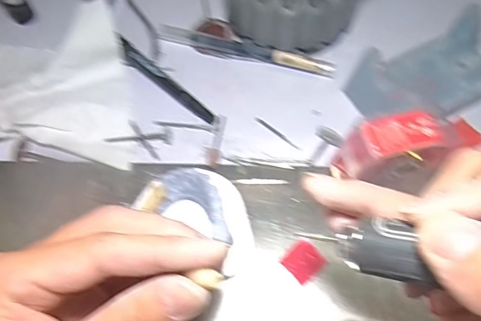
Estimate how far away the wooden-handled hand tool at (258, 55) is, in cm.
33.2
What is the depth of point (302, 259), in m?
0.258
